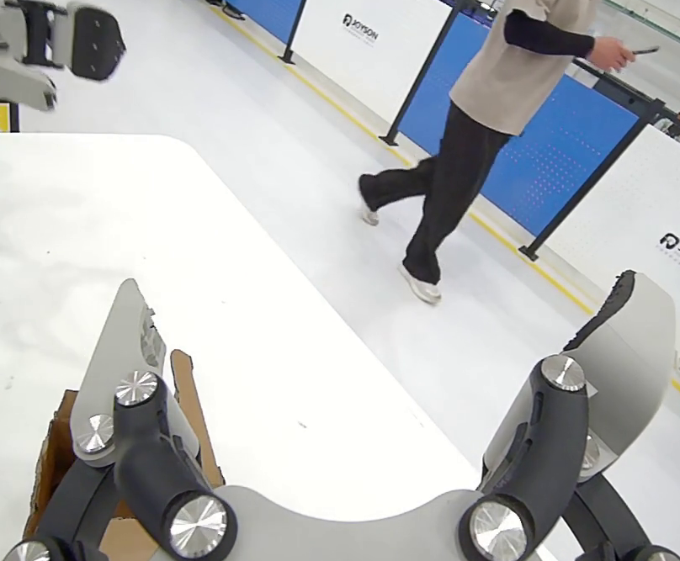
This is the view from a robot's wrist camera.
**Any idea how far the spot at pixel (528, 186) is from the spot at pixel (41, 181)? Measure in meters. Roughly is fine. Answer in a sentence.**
Taking depth into account, the spot at pixel (528, 186) and the spot at pixel (41, 181) are 2.7 m apart.

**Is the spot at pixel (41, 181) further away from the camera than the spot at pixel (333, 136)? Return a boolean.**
false

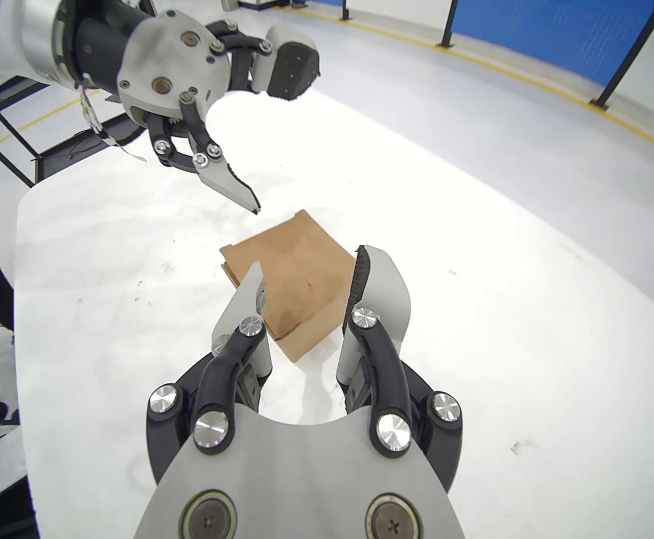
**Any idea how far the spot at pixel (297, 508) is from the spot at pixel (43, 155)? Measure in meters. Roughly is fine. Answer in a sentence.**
Taking depth into account, the spot at pixel (297, 508) and the spot at pixel (43, 155) are 1.6 m apart.

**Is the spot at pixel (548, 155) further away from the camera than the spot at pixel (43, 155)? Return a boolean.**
true

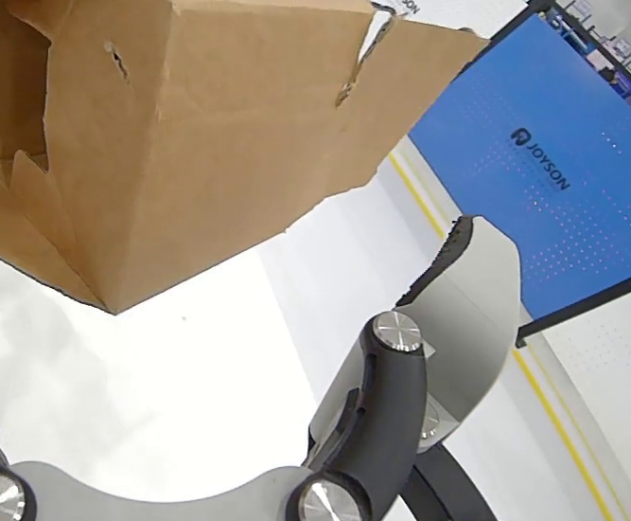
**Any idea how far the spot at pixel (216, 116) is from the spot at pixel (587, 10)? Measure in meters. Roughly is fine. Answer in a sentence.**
Taking depth into account, the spot at pixel (216, 116) and the spot at pixel (587, 10) are 5.0 m apart.

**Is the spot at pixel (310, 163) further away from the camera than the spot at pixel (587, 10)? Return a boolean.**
false

